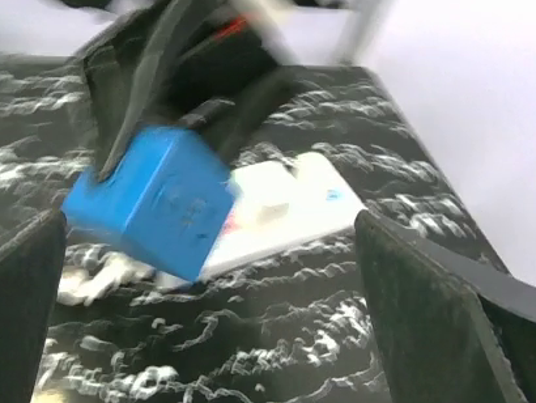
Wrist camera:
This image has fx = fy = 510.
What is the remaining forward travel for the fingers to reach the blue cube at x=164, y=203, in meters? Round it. 0.06 m.
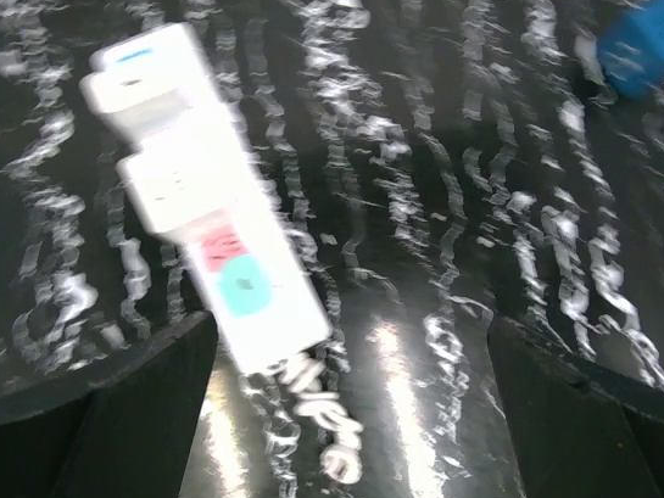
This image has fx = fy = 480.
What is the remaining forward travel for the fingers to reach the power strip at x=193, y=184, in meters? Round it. 0.17 m.
